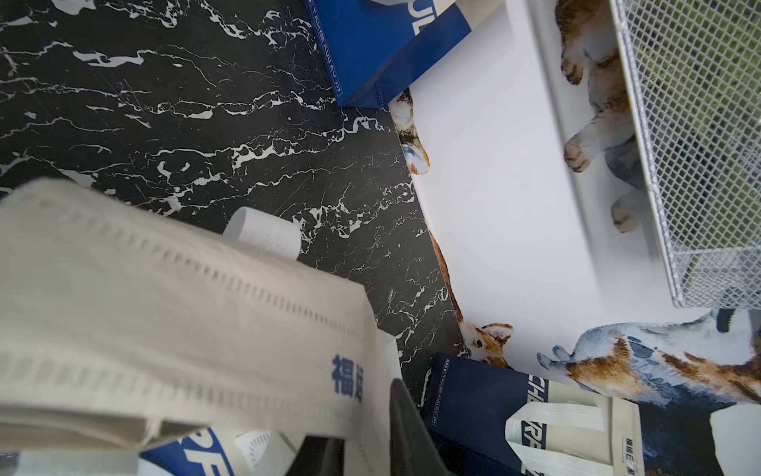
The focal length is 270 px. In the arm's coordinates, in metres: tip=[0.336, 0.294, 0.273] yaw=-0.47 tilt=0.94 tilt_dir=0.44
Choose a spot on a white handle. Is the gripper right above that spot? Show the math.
White handle: at (577, 413)
Going straight down, the gripper lands at: (216, 334)
Gap right in the image ≈ 0.382 m
Gap up in the image ≈ -0.092 m
Image right, in the arm's axes = (cos(yaw), sin(yaw)) = (cos(-0.47), sin(-0.47)) = (0.892, -0.453)
Image up, in the arm's axes = (-sin(yaw), cos(yaw)) = (0.453, 0.892)
Move = gap right × image right + gap up × image up = 0.382 × (0.892, -0.453) + (-0.092) × (0.453, 0.892) = (0.299, -0.255) m
New position = tip + move = (0.336, 0.294) + (0.299, -0.255) = (0.635, 0.039) m
Distance to move = √(0.299² + (-0.255)²) = 0.393 m
Lined up (within 0.02 m)? 0.393 ≥ 0.02, so no
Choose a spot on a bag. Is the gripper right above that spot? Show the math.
Bag: at (545, 427)
Going straight down, the gripper lands at: (216, 334)
Gap right in the image ≈ 0.367 m
Gap up in the image ≈ -0.113 m
Image right, in the arm's axes = (cos(yaw), sin(yaw)) = (cos(-0.47), sin(-0.47)) = (0.892, -0.453)
Image up, in the arm's axes = (-sin(yaw), cos(yaw)) = (0.453, 0.892)
Move = gap right × image right + gap up × image up = 0.367 × (0.892, -0.453) + (-0.113) × (0.453, 0.892) = (0.276, -0.267) m
New position = tip + move = (0.336, 0.294) + (0.276, -0.267) = (0.612, 0.027) m
Distance to move = √(0.276² + (-0.267)²) = 0.384 m
Lined up (within 0.02 m)? 0.384 ≥ 0.02, so no
